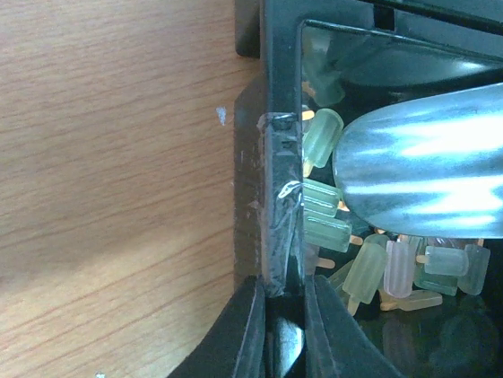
jaw alignment to the adjoining black bin @ [391, 55] (inches; positive means right and down): [+1.4, -2.3]
jaw alignment to the silver metal scoop @ [472, 164] (inches; count right and down as positive): [+2.9, -0.6]
the silver metal scoop @ [472, 164] distance along gripper axis (inches): 2.1
